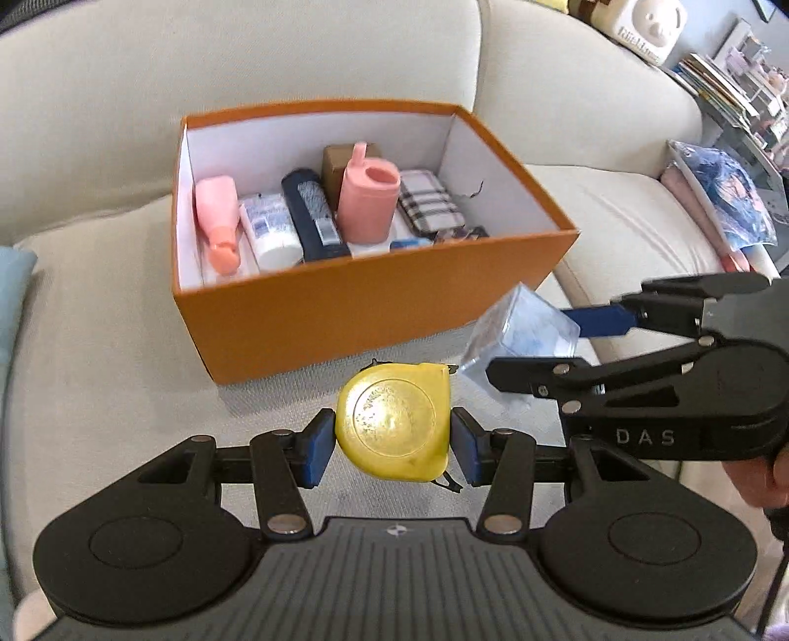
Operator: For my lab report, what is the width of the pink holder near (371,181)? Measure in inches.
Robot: 2.0in
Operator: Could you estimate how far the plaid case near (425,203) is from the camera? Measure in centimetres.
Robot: 37.5cm
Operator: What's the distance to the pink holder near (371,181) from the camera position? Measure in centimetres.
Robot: 30.5cm
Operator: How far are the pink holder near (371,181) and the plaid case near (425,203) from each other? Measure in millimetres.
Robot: 89mm
